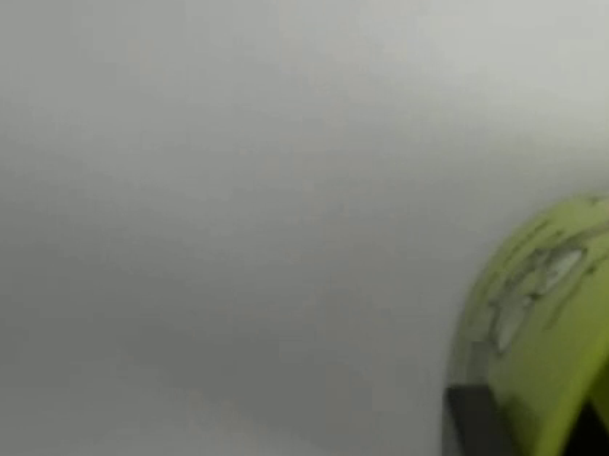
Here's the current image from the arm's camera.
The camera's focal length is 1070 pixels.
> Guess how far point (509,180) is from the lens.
9.1 inches
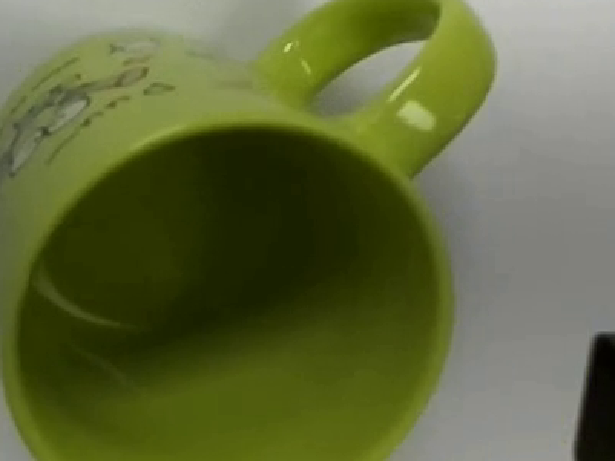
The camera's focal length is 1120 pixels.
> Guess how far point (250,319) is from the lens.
10.9 inches
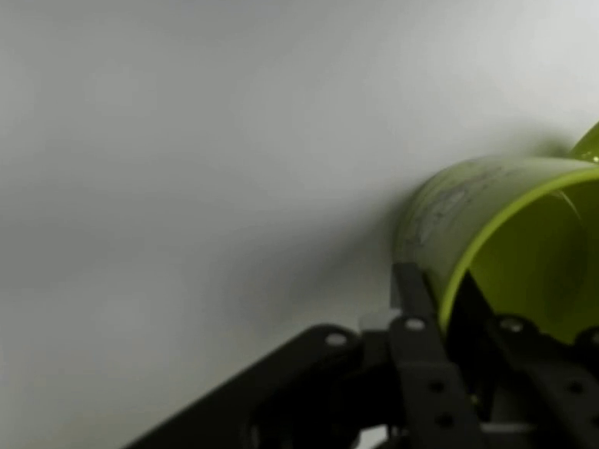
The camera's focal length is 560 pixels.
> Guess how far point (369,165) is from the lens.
8.8 inches
